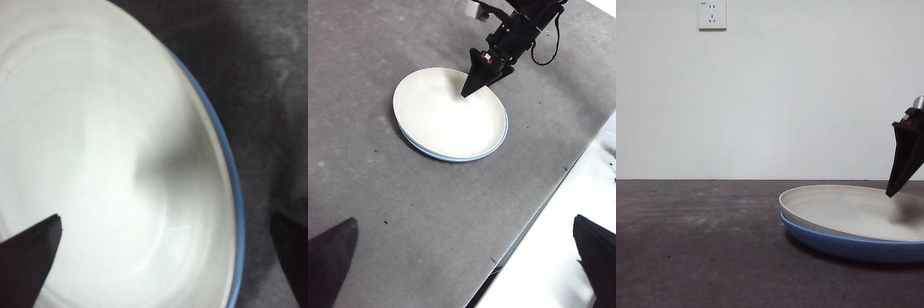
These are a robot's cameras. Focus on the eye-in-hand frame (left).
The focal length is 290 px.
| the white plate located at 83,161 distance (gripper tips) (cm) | 7.3 |
